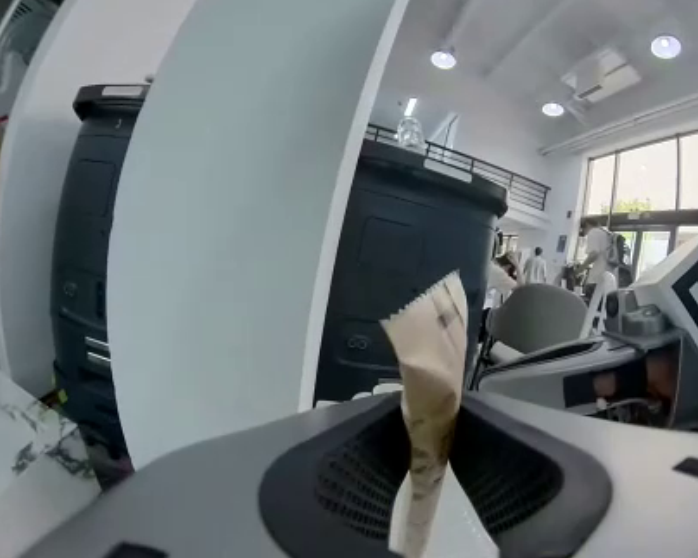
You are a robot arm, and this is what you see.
**Question:** Please compute the straight-line distance between the point at 550,398 and the point at 529,201. I need it in mm.
**Answer:** 7214

**Question:** Please compute the straight-line distance between the point at 510,294 and the point at 595,161. I need it in mm.
**Answer:** 6744

**Question:** Please compute the straight-line distance between the point at 605,69 and the point at 494,351. I need it in mm.
**Answer:** 5838

**Question:** the depth at the point at 550,398? I need it in mm.
**Answer:** 122

**Question:** Find the distance between the point at 494,351 and the camera. I need it in mm.
**Answer:** 1005

**Question:** How much more depth does the point at 510,294 have than the point at 258,244? I need it in mm.
**Answer:** 625

**Question:** How far does the camera sit from the point at 595,161? I need it in mm.
**Answer:** 4077

